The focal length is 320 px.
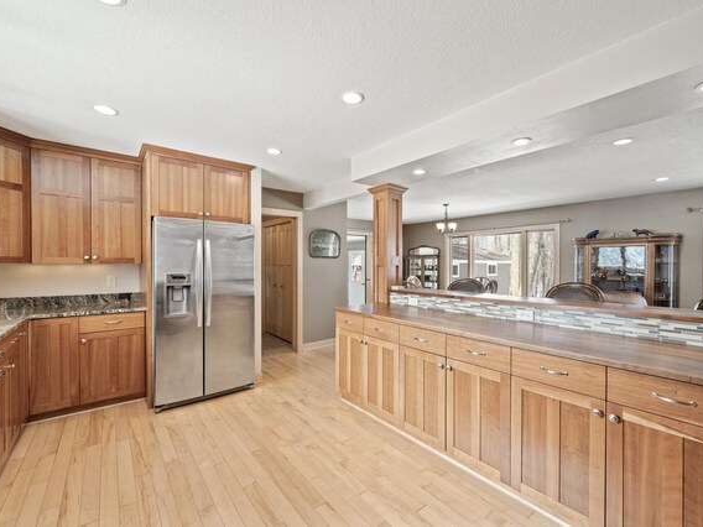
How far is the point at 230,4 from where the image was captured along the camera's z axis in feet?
4.52

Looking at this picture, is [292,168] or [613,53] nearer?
[613,53]

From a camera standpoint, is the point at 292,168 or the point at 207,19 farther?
the point at 292,168

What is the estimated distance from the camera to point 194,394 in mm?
3192

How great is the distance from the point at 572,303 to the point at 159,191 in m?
3.59

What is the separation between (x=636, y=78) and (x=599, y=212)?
15.7ft

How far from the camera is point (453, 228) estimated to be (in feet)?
18.9

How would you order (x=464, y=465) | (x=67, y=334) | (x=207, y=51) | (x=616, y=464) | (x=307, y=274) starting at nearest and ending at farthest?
(x=616, y=464) → (x=207, y=51) → (x=464, y=465) → (x=67, y=334) → (x=307, y=274)

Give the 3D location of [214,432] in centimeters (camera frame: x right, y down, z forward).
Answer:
(-111, 138, 266)

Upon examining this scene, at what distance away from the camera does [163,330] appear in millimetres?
3044

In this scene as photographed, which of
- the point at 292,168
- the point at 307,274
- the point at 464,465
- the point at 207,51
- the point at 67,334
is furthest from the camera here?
the point at 307,274

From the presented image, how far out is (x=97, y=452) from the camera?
7.83 feet

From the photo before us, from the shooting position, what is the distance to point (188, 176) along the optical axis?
3.28m

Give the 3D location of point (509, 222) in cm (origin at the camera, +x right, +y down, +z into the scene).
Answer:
(334, -87, 668)

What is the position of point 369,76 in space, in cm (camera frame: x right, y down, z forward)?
(11, -109, 187)

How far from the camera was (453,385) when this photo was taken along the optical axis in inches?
83.1

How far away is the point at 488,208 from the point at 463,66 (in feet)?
16.5

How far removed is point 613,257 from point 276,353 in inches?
213

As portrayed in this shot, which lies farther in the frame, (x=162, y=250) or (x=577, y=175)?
(x=577, y=175)

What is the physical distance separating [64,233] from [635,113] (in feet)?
14.8

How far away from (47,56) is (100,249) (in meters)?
1.97

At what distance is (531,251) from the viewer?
6362 millimetres

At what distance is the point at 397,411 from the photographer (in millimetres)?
2538
